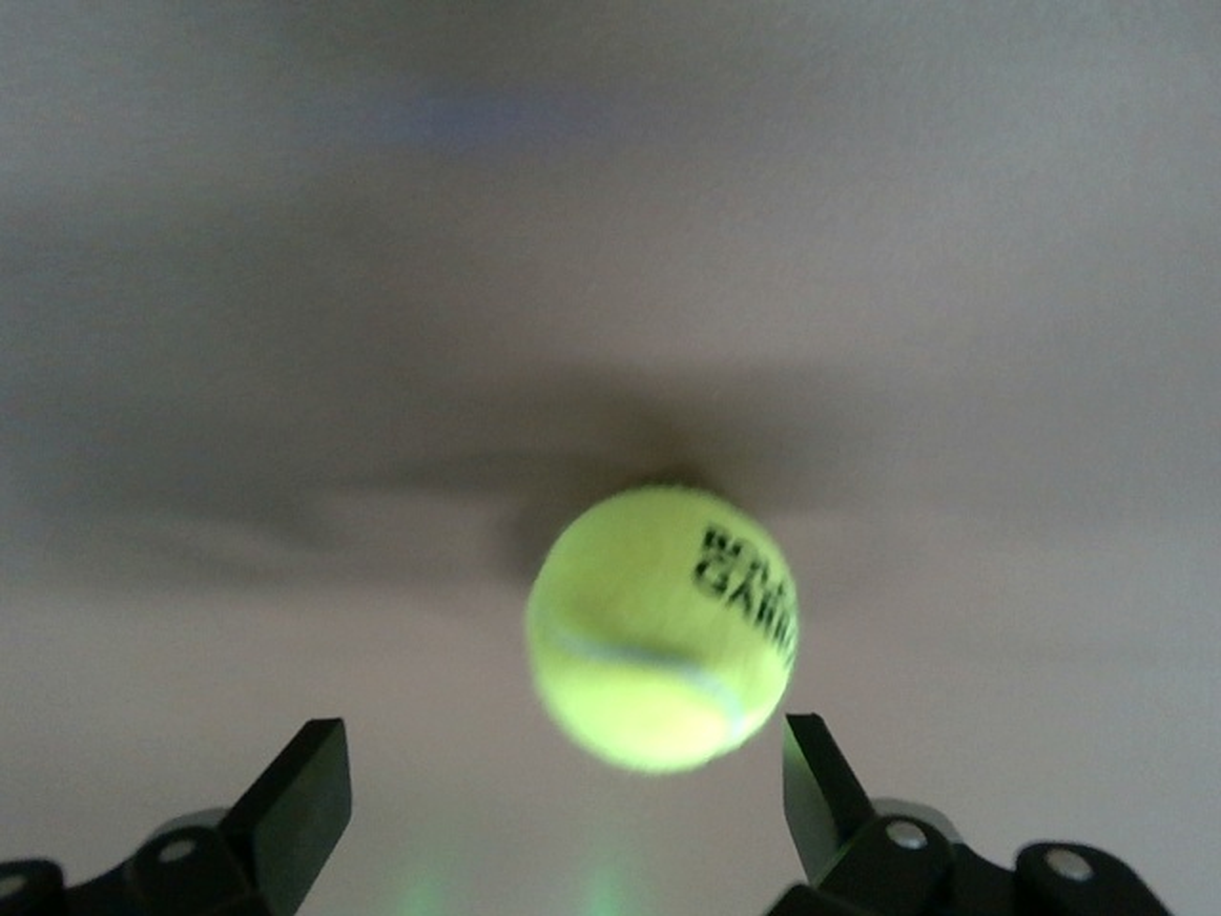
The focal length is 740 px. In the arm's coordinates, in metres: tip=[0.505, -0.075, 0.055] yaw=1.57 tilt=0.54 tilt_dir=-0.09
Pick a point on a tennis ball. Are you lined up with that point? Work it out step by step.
Tennis ball: at (661, 626)
Where the gripper would land: (568, 712)
Error right in the image ≈ 0.020 m
Error up in the image ≈ 0.022 m
Image right, in the arm's axes = (cos(yaw), sin(yaw)) = (cos(1.57), sin(1.57)) = (0.001, 1.000)
Image up, in the arm's axes = (-sin(yaw), cos(yaw)) = (-1.000, 0.001)
Move = error right × image right + error up × image up = 0.020 × (0.001, 1.000) + 0.022 × (-1.000, 0.001) = (-0.022, 0.020) m
New position = tip + move = (0.505, -0.075) + (-0.022, 0.020) = (0.483, -0.055) m
Distance to move = √((-0.022)² + 0.020²) = 0.030 m
Lined up (within 0.02 m)? 0.030 ≥ 0.02, so no
